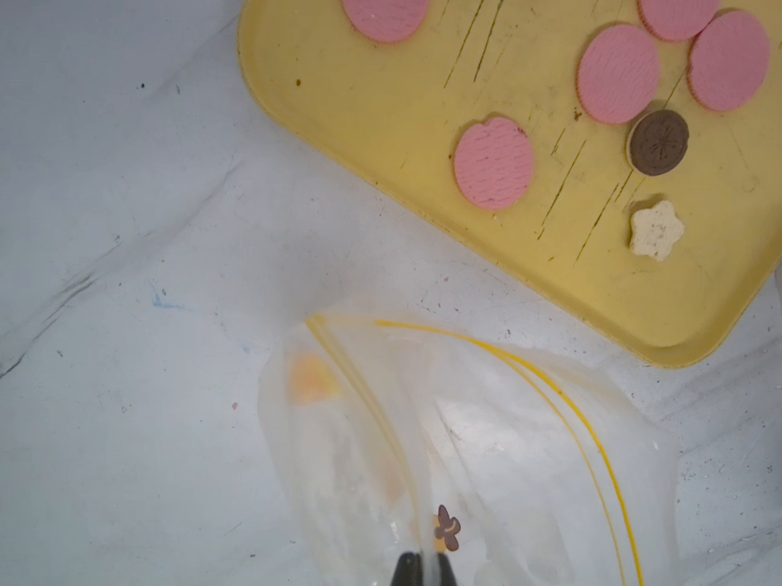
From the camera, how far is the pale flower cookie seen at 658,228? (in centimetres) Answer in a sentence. The pale flower cookie seen at 658,228 lies at roughly 22.7 centimetres from the camera.
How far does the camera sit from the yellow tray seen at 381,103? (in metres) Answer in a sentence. Measured from the camera, the yellow tray seen at 381,103 is 0.203 metres away.
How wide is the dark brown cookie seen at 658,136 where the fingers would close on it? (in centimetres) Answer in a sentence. Measured across, the dark brown cookie seen at 658,136 comes to 3.2 centimetres.
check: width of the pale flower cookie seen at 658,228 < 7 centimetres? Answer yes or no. Yes.
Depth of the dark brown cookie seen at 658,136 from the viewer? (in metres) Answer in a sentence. In camera coordinates, the dark brown cookie seen at 658,136 has a depth of 0.215 metres.
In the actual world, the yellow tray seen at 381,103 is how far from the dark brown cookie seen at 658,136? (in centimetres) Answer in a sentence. The estimated distance from the dark brown cookie seen at 658,136 to the yellow tray seen at 381,103 is 14.7 centimetres.
